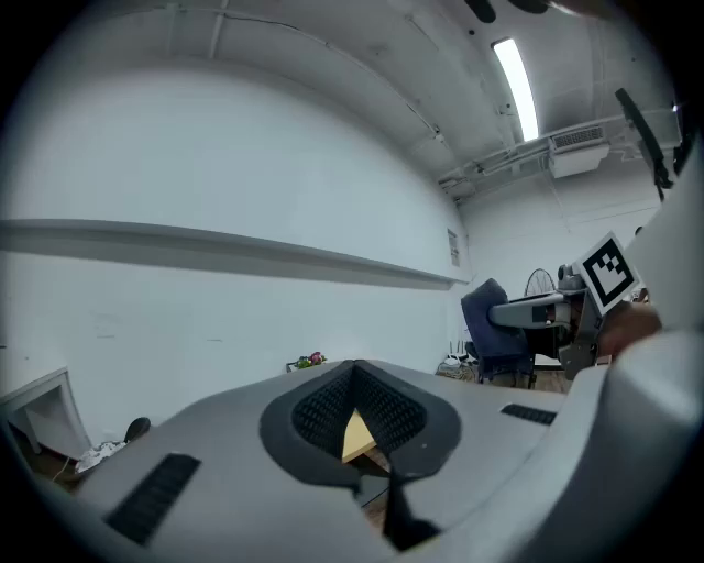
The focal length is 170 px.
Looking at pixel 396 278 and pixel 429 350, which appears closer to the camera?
pixel 396 278

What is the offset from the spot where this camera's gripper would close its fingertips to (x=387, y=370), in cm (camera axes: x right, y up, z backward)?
(1.3, 0.0, 1.8)

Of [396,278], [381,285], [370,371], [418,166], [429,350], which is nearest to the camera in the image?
[370,371]

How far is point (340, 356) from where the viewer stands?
3.510ft

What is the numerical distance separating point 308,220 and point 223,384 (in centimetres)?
98.6

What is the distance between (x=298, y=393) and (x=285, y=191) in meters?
0.973

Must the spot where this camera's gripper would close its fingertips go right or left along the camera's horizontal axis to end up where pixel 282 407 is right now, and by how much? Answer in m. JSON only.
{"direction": "left", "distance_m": 0.038}

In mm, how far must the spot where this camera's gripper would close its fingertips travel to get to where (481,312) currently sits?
195

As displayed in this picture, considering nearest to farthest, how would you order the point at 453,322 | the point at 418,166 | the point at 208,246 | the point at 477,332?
the point at 477,332 → the point at 208,246 → the point at 418,166 → the point at 453,322

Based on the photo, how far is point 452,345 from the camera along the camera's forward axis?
216.5 cm

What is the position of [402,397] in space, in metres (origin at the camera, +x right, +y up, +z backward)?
(0.023, -0.054, -0.067)

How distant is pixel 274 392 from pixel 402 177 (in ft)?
6.550

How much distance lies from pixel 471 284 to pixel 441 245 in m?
1.300

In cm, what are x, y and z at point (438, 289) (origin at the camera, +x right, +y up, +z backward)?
(112.0, -10.5, -202.4)

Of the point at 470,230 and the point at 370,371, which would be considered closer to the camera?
the point at 370,371

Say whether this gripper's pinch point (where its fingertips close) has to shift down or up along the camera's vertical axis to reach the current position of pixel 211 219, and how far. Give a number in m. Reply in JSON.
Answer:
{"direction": "up", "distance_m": 0.329}

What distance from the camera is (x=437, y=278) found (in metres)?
2.006

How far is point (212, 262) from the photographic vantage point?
0.693 m

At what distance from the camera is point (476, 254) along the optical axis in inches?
99.54

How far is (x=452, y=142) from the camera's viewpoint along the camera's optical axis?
1547 millimetres

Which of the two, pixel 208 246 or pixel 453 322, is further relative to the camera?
pixel 453 322

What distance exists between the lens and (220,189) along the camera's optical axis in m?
0.599

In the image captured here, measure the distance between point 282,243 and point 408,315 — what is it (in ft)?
4.275

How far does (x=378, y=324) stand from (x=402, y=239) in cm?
75.6

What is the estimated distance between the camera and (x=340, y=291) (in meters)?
1.130

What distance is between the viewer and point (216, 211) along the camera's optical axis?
0.589 metres

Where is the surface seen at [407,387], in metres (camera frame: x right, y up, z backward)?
(0.027, -0.052, -0.072)
